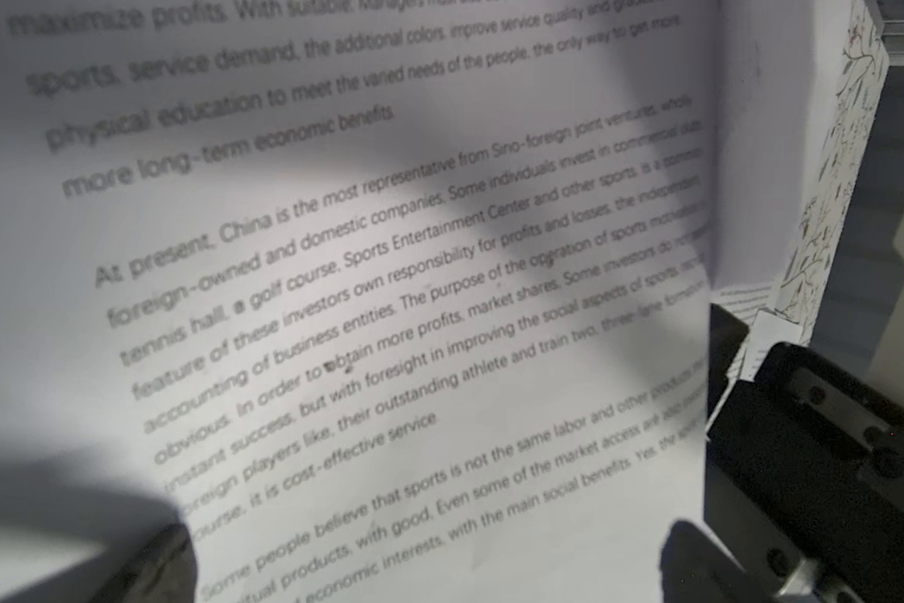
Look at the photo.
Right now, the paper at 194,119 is 3.1 inches from the gripper tips.
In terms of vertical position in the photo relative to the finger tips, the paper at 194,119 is further up.
